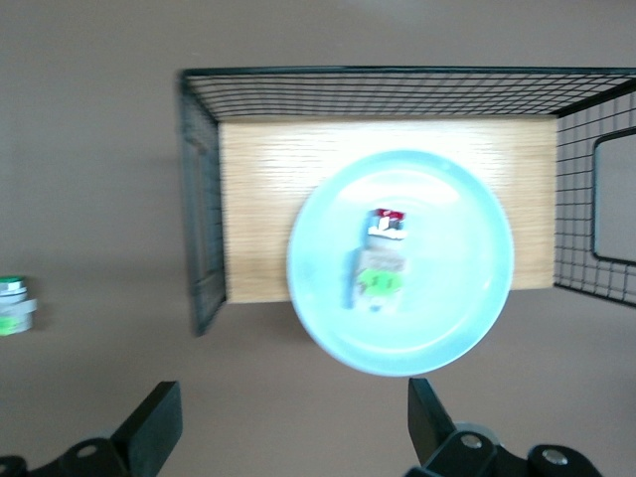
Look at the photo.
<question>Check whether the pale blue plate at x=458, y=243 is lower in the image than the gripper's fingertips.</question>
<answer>No.</answer>
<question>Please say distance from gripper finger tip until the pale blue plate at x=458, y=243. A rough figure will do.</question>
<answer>0.22 meters.</answer>
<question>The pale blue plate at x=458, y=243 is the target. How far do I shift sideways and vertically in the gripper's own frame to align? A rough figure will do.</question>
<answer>0.13 meters to the right, then 0.05 meters up.</answer>
